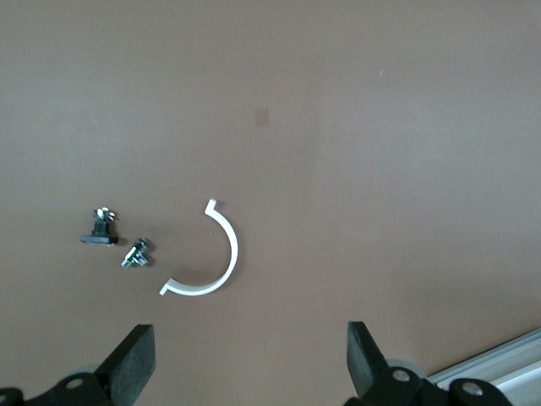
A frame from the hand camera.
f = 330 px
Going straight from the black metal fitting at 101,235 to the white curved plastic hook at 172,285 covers 0.153 m.
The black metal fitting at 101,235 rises 0.026 m from the table.
